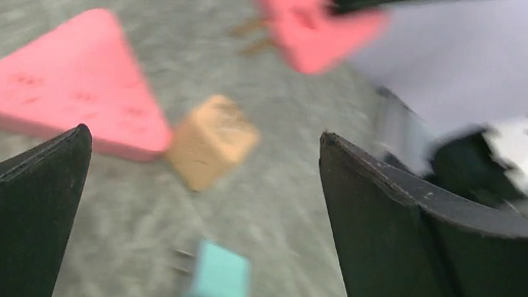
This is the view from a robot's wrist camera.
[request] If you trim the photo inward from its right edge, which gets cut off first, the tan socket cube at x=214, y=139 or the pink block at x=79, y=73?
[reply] the tan socket cube
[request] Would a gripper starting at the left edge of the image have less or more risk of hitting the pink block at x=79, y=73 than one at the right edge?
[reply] more
